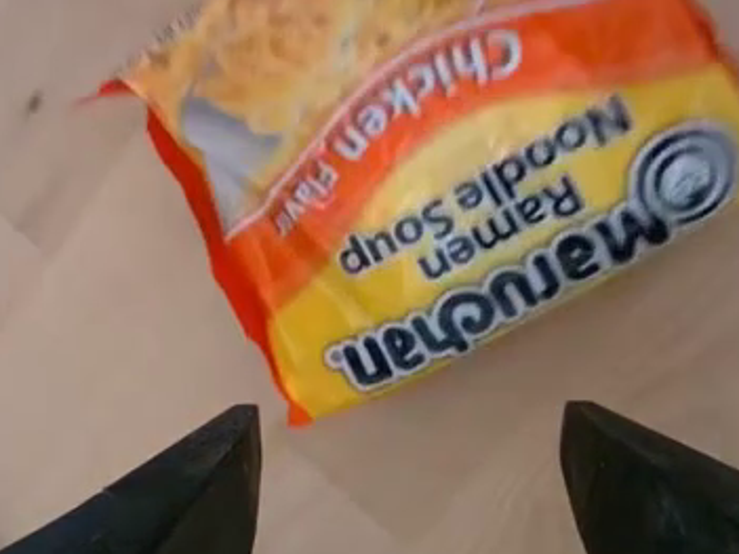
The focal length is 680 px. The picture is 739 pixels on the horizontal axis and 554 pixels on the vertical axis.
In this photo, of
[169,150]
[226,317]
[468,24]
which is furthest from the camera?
[226,317]

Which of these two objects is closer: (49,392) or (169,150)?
(169,150)

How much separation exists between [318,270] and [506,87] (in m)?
0.056

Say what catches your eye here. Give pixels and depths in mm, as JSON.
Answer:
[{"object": "orange Maruchan chicken packet", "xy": [455, 180], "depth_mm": 149}]

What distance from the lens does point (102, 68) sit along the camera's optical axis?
19.7 cm

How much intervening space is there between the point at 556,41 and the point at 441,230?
1.76 inches

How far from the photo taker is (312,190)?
0.510 feet

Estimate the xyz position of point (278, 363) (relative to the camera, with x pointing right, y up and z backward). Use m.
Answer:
(-0.022, -0.021, -0.164)

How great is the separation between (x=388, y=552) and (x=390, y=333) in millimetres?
74

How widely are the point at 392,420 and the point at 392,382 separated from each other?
0.031m

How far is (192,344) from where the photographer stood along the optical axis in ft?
0.646

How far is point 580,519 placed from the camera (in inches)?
3.79

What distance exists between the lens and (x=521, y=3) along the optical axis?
0.467 ft

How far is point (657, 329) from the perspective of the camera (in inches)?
6.85

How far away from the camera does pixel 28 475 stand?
0.687 ft

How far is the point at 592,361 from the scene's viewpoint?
177 mm

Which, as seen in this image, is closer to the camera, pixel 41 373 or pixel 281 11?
pixel 281 11

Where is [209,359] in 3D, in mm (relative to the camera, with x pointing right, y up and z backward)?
(-46, -24, -196)
